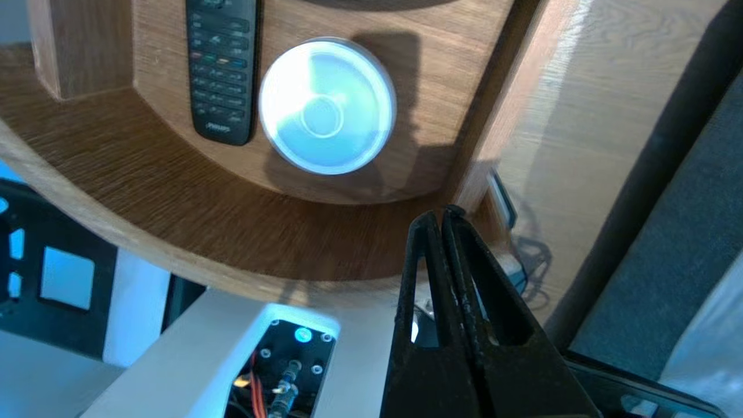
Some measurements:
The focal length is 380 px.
1. Grasp planning: width of the white dish @ (328, 107)? Answer in m. Roughly is fine. Answer in a sentence.
The real-world width of the white dish @ (328, 107) is close to 0.08 m.
2. For the log: distance between the drawer @ (174, 233) and the white dish @ (328, 107)? Answer in m. Roughly is fine. Answer in a sentence.
A string stretched from the drawer @ (174, 233) to the white dish @ (328, 107) would measure 0.13 m.
